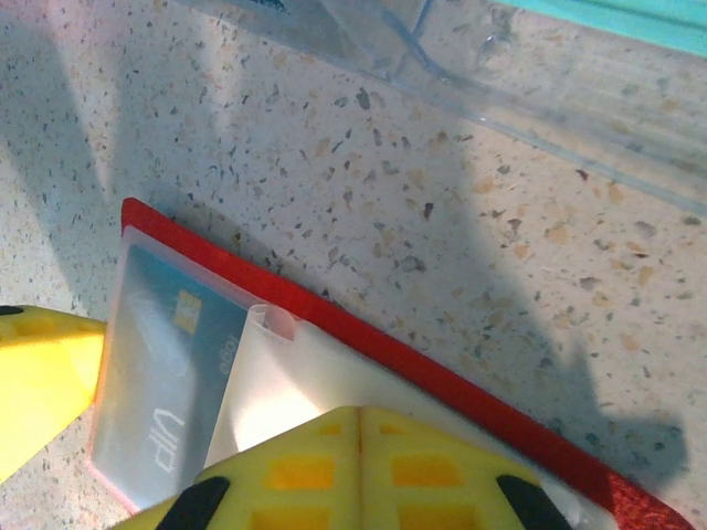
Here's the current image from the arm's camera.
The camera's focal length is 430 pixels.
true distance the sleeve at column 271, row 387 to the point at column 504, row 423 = 5 cm
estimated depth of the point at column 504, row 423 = 8 cm
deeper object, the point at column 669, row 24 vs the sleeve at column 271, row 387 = the sleeve at column 271, row 387
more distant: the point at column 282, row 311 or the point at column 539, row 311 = the point at column 282, row 311
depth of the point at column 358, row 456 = 7 cm
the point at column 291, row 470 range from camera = 7 cm
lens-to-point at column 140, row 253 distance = 13 cm
